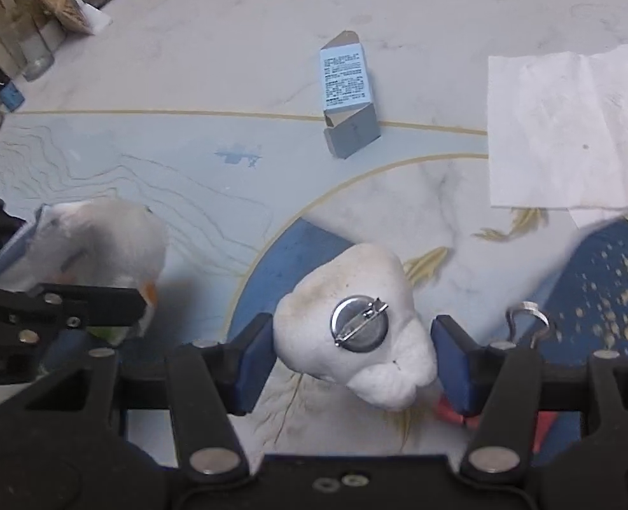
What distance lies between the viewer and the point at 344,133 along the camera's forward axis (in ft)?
0.936

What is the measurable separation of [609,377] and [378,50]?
1.104 feet

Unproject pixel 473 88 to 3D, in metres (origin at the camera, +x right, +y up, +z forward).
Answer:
(0.112, 0.118, 0.308)

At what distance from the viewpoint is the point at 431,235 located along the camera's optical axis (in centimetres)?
25.5

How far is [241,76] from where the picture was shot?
374 mm

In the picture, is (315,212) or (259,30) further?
(259,30)

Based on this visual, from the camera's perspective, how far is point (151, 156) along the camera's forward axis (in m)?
0.345

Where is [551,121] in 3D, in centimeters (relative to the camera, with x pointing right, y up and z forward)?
(15.4, 8.6, 27.3)

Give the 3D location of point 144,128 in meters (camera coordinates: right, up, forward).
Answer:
(-0.143, 0.102, 0.369)

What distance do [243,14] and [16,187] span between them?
28.0cm

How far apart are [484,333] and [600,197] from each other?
111 mm

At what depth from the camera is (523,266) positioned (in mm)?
232

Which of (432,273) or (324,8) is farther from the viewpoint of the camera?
(324,8)

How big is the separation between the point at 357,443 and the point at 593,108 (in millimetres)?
258

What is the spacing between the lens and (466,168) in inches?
10.75

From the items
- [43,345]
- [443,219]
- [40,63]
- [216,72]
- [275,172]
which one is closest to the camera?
[43,345]

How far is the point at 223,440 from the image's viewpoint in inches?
2.56

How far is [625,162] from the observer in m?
0.244

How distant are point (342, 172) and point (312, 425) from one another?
15.4cm

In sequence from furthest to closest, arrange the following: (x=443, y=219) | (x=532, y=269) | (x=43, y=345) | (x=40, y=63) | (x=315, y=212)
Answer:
1. (x=40, y=63)
2. (x=315, y=212)
3. (x=443, y=219)
4. (x=532, y=269)
5. (x=43, y=345)

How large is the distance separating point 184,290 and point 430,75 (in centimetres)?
22.8

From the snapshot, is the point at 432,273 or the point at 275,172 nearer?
the point at 432,273

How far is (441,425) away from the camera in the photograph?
0.201 metres
